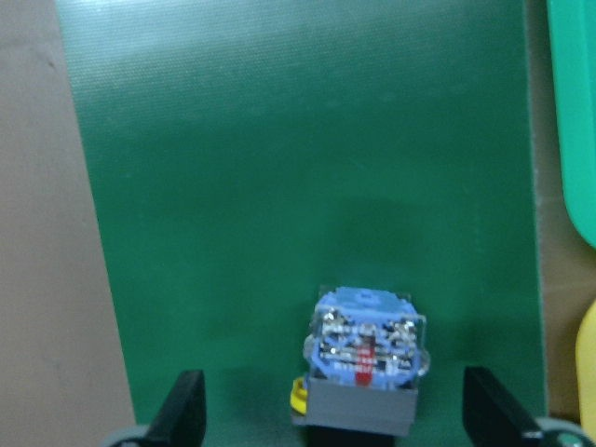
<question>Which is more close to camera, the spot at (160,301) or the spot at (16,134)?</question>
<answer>the spot at (160,301)</answer>
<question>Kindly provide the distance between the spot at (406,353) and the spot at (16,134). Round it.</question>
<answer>approximately 22 cm</answer>
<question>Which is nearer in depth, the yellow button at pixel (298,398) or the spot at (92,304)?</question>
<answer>the yellow button at pixel (298,398)</answer>
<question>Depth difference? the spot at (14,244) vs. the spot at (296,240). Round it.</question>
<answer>approximately 8 cm</answer>
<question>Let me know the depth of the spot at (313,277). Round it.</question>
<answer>approximately 15 cm</answer>
